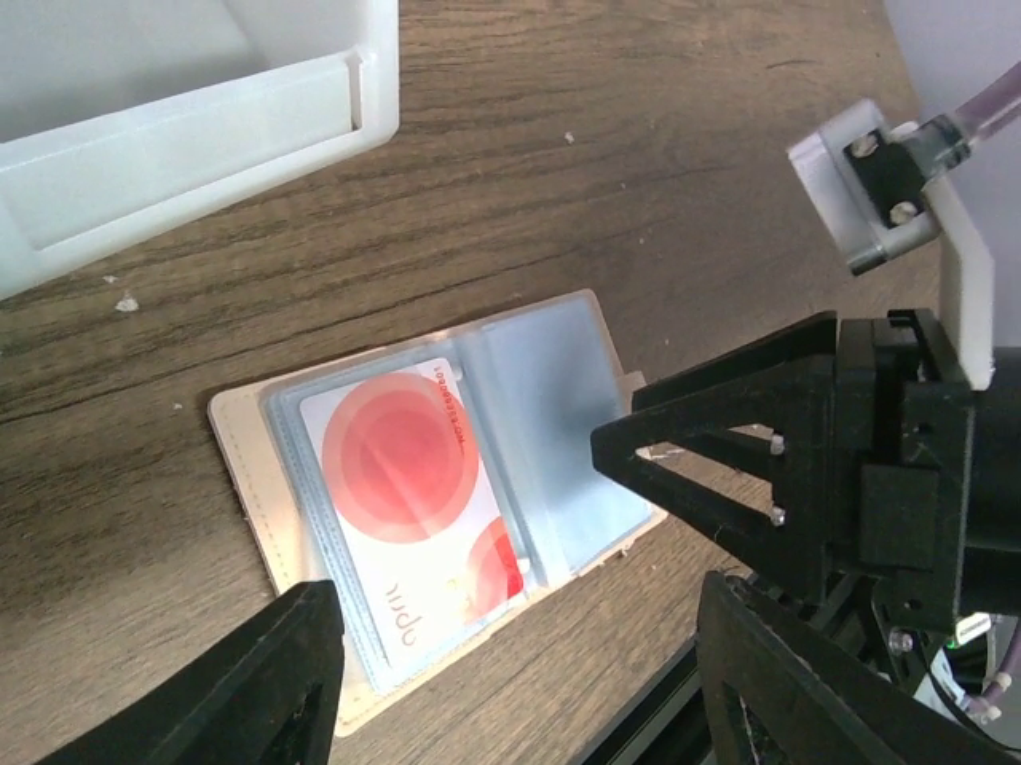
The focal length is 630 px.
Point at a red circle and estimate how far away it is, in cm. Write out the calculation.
Location: (399, 445)
Edge pixels: (372, 378), (425, 537)
Apparent span = √((425 - 372)² + (537 - 378)²) = 168 px
Physical span ≈ 5.4 cm
Depth = focal length × physical span / apparent span = 630 × 5.4 / 168 = 20.2 cm
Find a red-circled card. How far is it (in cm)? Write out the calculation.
Location: (406, 477)
Edge pixels: (372, 377), (457, 631)
Apparent span = √((457 - 372)² + (631 - 377)²) = 268 px
Physical span ≈ 8.6 cm
Depth = focal length × physical span / apparent span = 630 × 8.6 / 268 = 20.2 cm
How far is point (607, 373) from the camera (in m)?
0.26
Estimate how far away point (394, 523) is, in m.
0.19
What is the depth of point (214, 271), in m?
0.18
